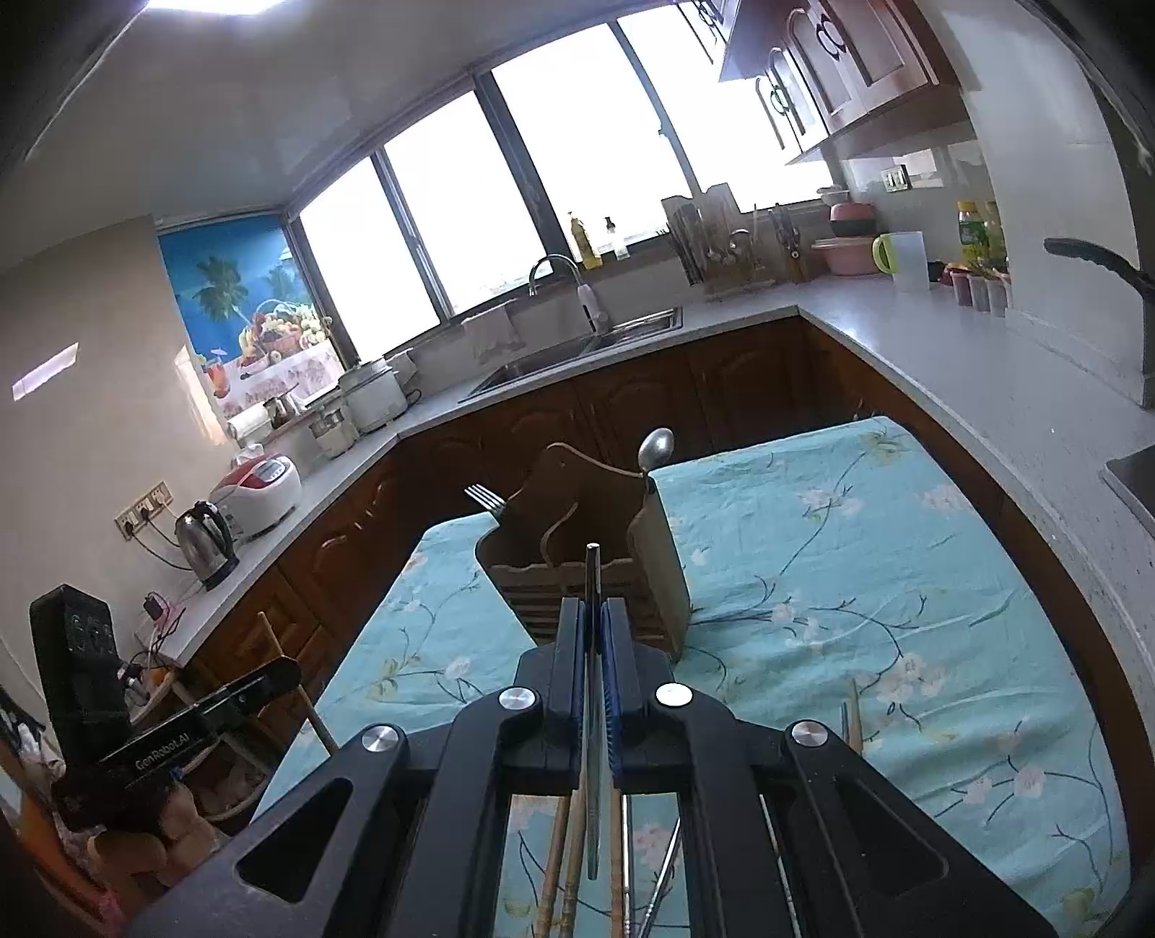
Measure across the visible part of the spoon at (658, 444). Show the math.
True size ≈ 4.0 cm
Opposite edges: (644, 473), (667, 428)
Size in pixels = √((667 - 644)² + (473 - 428)²) = 51 px
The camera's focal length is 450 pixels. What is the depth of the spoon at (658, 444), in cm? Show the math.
Depth = focal length · true size / size in pixels = 450 · 4.0 / 51 = 35.3 cm
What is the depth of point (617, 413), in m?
1.342
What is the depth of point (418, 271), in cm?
189.3
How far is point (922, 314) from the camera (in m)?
0.671
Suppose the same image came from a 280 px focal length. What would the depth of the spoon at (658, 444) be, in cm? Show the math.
Depth = focal length · true size / size in pixels = 280 · 4.0 / 51 = 22.0 cm
